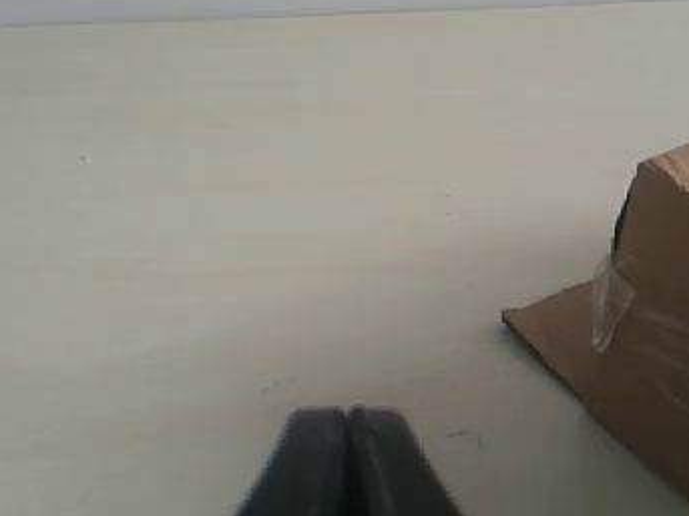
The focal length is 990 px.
1. What's the camera's distance to the spot at pixel column 625, row 69? (Unit: cm) Round it. Digits only.
60
2. How do the spot at pixel column 595, row 77 and the spot at pixel column 195, row 298 compare, which is closer to the camera?
spot at pixel column 195, row 298
3. What's the camera depth reading for the spot at pixel column 525, row 117? (Unit: cm) Round it. Digits only.
55
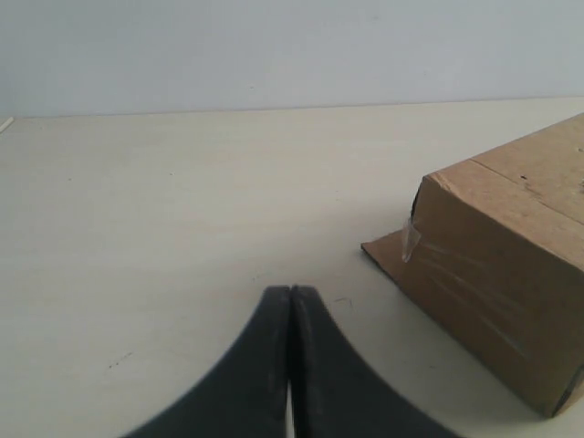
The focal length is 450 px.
4. What's the camera's distance to the spot at pixel column 494, row 89? (Unit: cm) Round it. Digits only.
68
5. How do the spot at pixel column 314, row 325 and the spot at pixel column 474, row 213 compare, which is closer to the camera?
spot at pixel column 314, row 325
6. What's the camera depth reading for the spot at pixel column 539, row 175? (Unit: cm) Round it. Digits only.
31
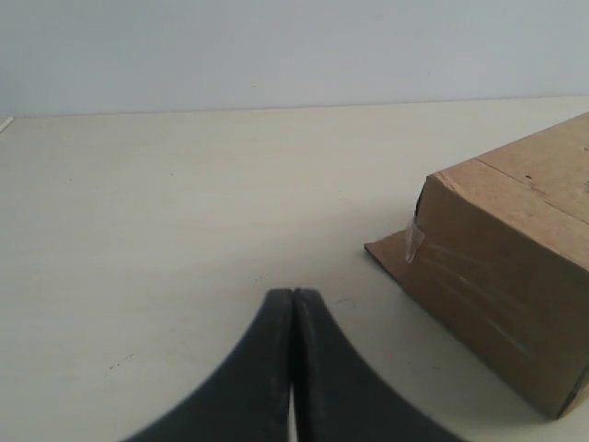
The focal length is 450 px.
7. What's the camera's distance to the spot at pixel column 525, row 17? (Unit: cm) Round it. Digits only.
61
8. How do the spot at pixel column 249, row 296 and the spot at pixel column 148, row 147 compare, which is closer to the camera?
spot at pixel column 249, row 296
9. What's the camera depth reading for the spot at pixel column 379, row 48? (Unit: cm) Round it. Digits only.
63
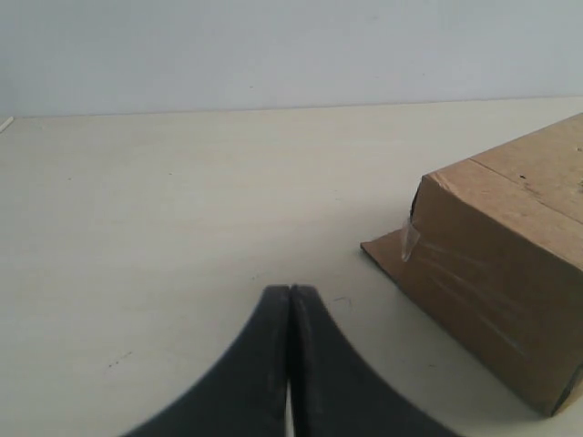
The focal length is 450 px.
10. What's the camera's distance to the spot at pixel column 354, row 249? (Unit: cm) Round it. Digits only.
41
11. How do the spot at pixel column 248, row 197 and the spot at pixel column 455, row 45 compare, which is closer to the camera?
spot at pixel column 248, row 197
12. What's the camera depth reading for the spot at pixel column 17, row 28? (Unit: cm) Round it. Digits only.
59
